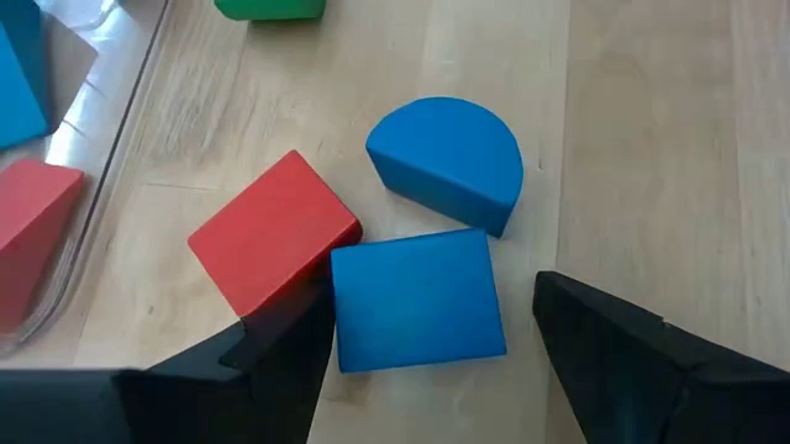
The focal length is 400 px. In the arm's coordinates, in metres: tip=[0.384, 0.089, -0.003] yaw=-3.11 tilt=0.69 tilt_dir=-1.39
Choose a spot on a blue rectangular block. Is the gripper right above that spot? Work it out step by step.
Blue rectangular block: at (416, 300)
Going straight down, the gripper lands at: (435, 295)
Offset right in the picture ≈ -0.003 m
Offset up in the picture ≈ -0.005 m
Picture right, in the arm's axes = (cos(yaw), sin(yaw)) = (cos(-3.11), sin(-3.11)) = (-1.000, -0.032)
Picture up, in the arm's axes = (-sin(yaw), cos(yaw)) = (0.032, -1.000)
Move = offset right · picture right + offset up · picture up = -0.003 · (-1.000, -0.032) + (-0.005) · (0.032, -1.000) = (0.003, 0.005) m
Target = tip + move = (0.384, 0.089) + (0.003, 0.005) = (0.387, 0.094) m
Length of the move = √(0.003² + 0.005²) = 0.006 m
Lined up (within 0.02 m)? 0.006 < 0.02, so yes
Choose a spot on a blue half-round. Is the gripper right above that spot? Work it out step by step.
Blue half-round: at (451, 162)
Going straight down, the gripper lands at: (435, 295)
Offset right in the picture ≈ 0.006 m
Offset up in the picture ≈ 0.025 m
Picture right, in the arm's axes = (cos(yaw), sin(yaw)) = (cos(-3.11), sin(-3.11)) = (-1.000, -0.032)
Picture up, in the arm's axes = (-sin(yaw), cos(yaw)) = (0.032, -1.000)
Move = offset right · picture right + offset up · picture up = 0.006 · (-1.000, -0.032) + 0.025 · (0.032, -1.000) = (-0.005, -0.025) m
Target = tip + move = (0.384, 0.089) + (-0.005, -0.025) = (0.379, 0.064) m
Length of the move = √((-0.005)² + (-0.025)²) = 0.025 m
Lined up (within 0.02 m)? 0.025 ≥ 0.02, so no
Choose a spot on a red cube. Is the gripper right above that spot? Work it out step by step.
Red cube: at (274, 232)
Going straight down, the gripper lands at: (435, 295)
Offset right in the picture ≈ -0.039 m
Offset up in the picture ≈ 0.013 m
Picture right, in the arm's axes = (cos(yaw), sin(yaw)) = (cos(-3.11), sin(-3.11)) = (-1.000, -0.032)
Picture up, in the arm's axes = (-sin(yaw), cos(yaw)) = (0.032, -1.000)
Move = offset right · picture right + offset up · picture up = -0.039 · (-1.000, -0.032) + 0.013 · (0.032, -1.000) = (0.039, -0.012) m
Target = tip + move = (0.384, 0.089) + (0.039, -0.012) = (0.423, 0.077) m
Length of the move = √(0.039² + (-0.012)²) = 0.041 m
Lined up (within 0.02 m)? 0.041 ≥ 0.02, so no
